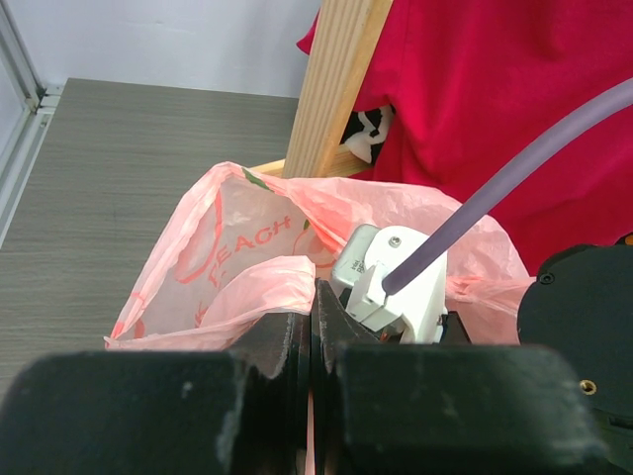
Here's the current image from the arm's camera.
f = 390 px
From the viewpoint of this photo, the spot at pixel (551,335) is 0.114 metres away.
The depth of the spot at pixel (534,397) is 0.032 metres.
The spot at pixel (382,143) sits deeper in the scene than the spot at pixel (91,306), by 0.134 metres.
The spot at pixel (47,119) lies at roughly 0.580 metres from the camera.
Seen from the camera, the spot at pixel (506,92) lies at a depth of 0.390 metres.
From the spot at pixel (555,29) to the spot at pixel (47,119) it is 0.663 metres.
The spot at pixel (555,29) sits 0.342 metres from the camera.
